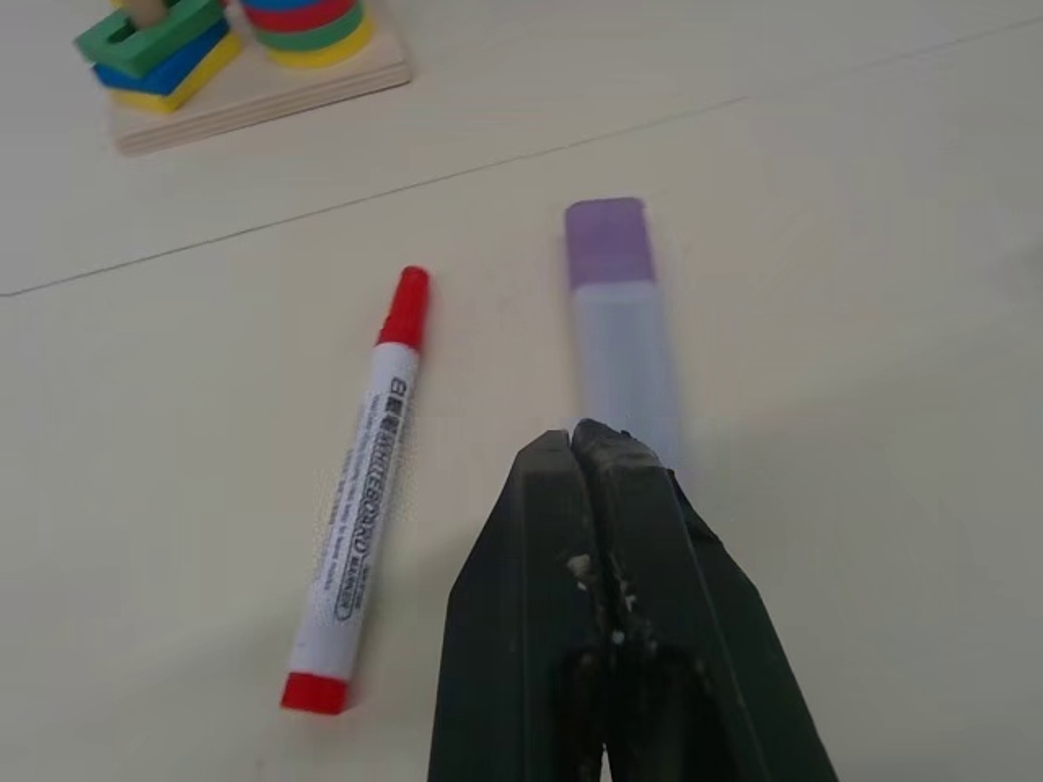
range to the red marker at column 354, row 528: 17 cm
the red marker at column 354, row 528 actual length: 13 cm
